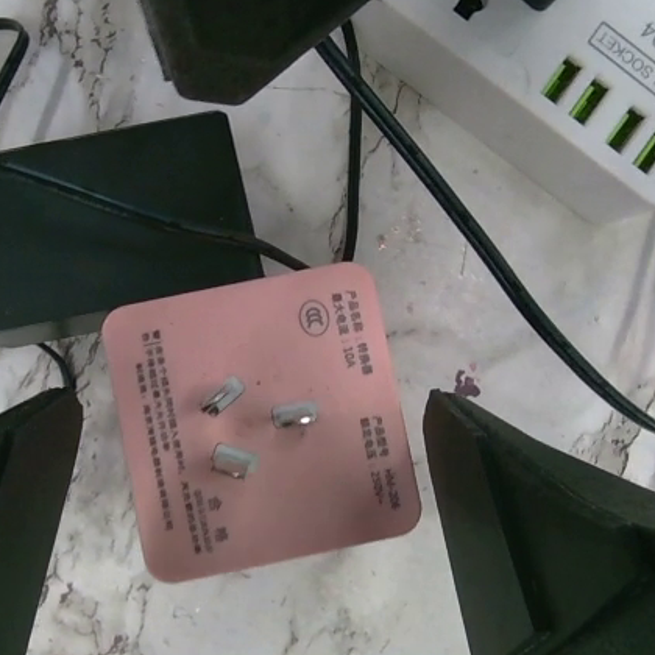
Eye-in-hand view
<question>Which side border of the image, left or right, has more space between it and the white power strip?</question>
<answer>left</answer>
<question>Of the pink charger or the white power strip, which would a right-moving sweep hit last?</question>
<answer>the white power strip</answer>
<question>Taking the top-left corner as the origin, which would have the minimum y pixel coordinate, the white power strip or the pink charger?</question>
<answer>the white power strip</answer>
